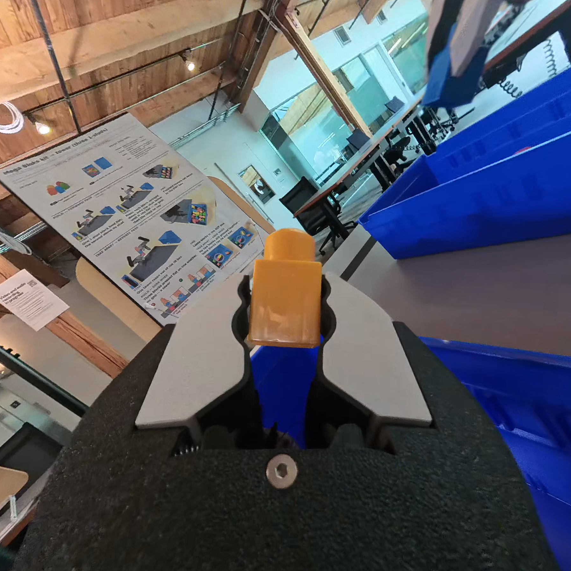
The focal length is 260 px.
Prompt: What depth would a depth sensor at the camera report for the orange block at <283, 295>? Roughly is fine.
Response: 0.1 m.

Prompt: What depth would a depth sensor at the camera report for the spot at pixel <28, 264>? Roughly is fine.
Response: 4.1 m.

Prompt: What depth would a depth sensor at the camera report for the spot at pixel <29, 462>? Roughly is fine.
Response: 1.8 m.

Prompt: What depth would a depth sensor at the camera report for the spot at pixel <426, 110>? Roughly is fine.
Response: 3.8 m.

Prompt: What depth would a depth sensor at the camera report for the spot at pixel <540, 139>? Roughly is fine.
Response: 0.4 m.

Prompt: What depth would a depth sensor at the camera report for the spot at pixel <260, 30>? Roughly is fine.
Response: 4.2 m.

